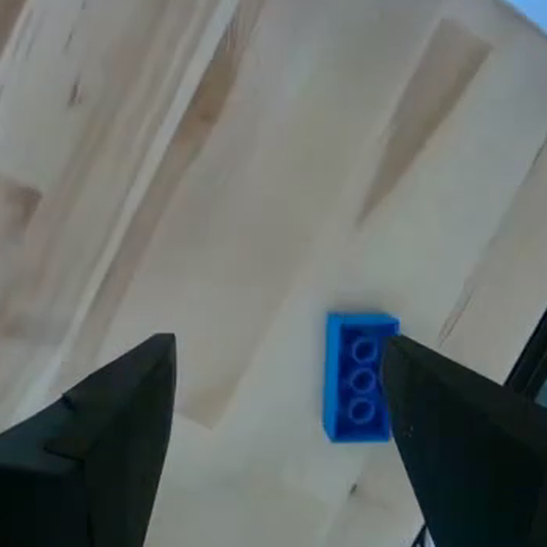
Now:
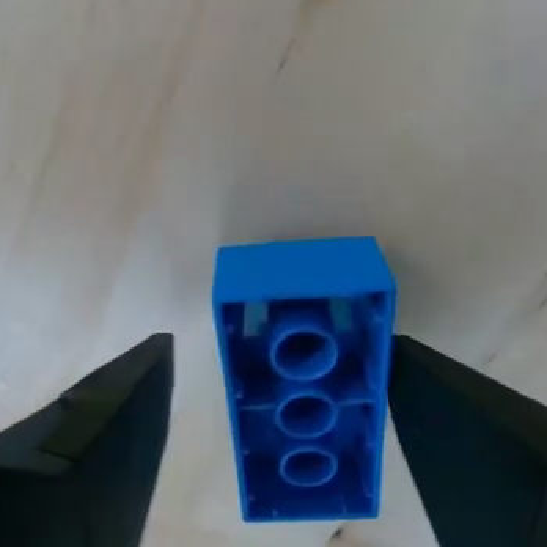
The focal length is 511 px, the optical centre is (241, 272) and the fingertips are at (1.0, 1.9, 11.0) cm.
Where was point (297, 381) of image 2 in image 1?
[361, 363]
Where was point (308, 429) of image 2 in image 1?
[363, 388]
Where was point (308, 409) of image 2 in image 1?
[363, 378]
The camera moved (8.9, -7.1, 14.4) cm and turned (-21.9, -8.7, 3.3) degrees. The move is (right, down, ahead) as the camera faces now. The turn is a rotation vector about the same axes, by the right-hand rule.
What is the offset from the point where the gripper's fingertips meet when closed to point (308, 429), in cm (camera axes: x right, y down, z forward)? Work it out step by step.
In image 1: (363, 388)
Lens distortion: small
Without the rotation = (363, 388) rotated by (21.9, 8.7, -3.3) degrees = (449, 181)
Disparity in y = 181 − 429 = -248 px
Pixels from centre = 181 − 272 = -91 px
Depth = (focal length × move down − pixels from centre × move ahead) / disparity = (511 × (-7.1) − (-91) × 14.4) / (-248) = (-3628.1 − (-1310.4)) / (-248) = -2317.7 / (-248) = 9.3 cm
Right of the camera = (x − centre x) × depth / focal length = (308 − 241) × 9.3 / 511 = 1.2 cm
Down from the camera = (y − centre y) × depth / focal length = (429 − 272) × 9.3 / 511 = 2.9 cm
From the fingertips = (right, down, depth) − fingertips = (1.2, 2.9, 9.3) − (1.0, 1.9, 11.0) = (0.2, 1.0, -1.7) cm
Would the fingertips close on that exact spot? yes
